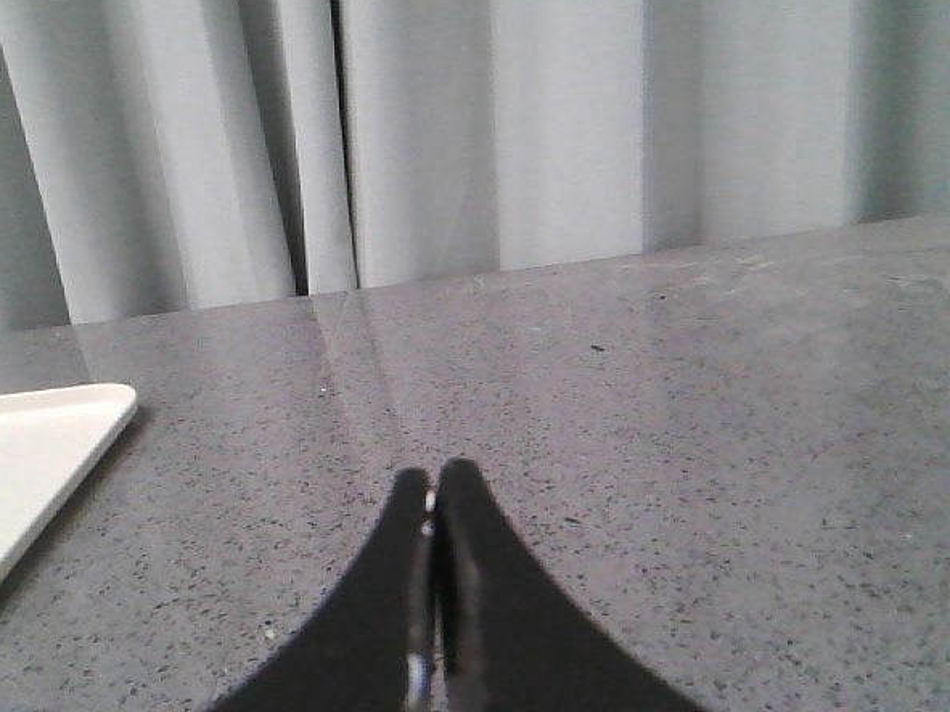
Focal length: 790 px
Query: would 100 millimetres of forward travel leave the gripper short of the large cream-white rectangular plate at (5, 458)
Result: Yes
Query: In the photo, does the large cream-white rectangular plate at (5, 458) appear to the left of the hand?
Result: Yes
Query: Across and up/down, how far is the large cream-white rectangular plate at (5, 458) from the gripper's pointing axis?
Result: 229 millimetres left / 151 millimetres down
